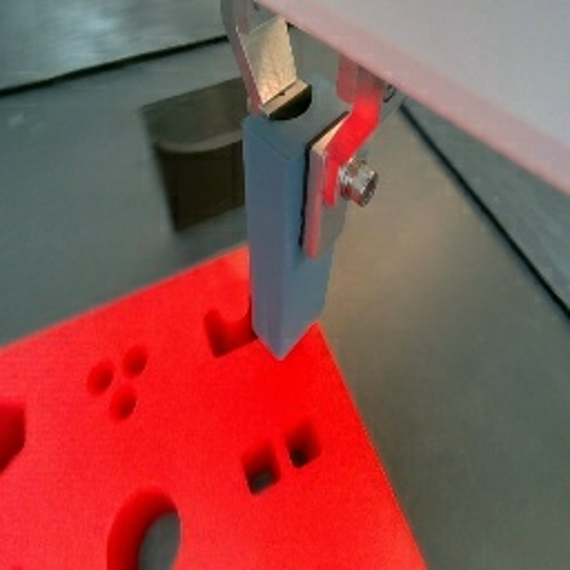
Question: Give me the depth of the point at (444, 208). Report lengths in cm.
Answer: 34.7 centimetres

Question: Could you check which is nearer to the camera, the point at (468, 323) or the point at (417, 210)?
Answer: the point at (468, 323)

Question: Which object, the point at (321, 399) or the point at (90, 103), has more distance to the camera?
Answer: the point at (90, 103)

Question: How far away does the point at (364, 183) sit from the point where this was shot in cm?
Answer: 10.8 centimetres

